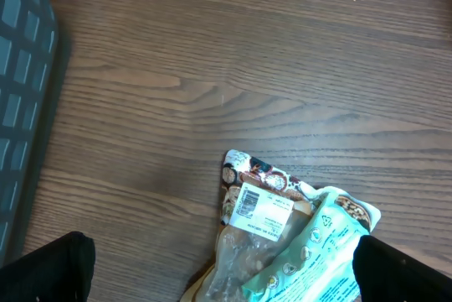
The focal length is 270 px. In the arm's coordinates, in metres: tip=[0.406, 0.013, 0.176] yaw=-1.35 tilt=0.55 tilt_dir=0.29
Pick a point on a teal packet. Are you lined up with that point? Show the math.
Teal packet: pixel (309, 275)
Going straight down, the gripper lands at: (226, 205)
Offset right in the picture ≈ 0.069 m
Offset up in the picture ≈ -0.053 m
Picture right, in the arm's axes = (cos(yaw), sin(yaw)) = (cos(-1.35), sin(-1.35)) = (0.219, -0.976)
Picture up, in the arm's axes = (-sin(yaw), cos(yaw)) = (0.976, 0.219)
Move = offset right · picture right + offset up · picture up = 0.069 · (0.219, -0.976) + (-0.053) · (0.976, 0.219) = (-0.037, -0.079) m
New position = tip + move = (0.406, 0.013) + (-0.037, -0.079) = (0.369, -0.066) m
Distance to move = √((-0.037)² + (-0.079)²) = 0.087 m
Lined up (within 0.02 m)? 0.087 ≥ 0.02, so no
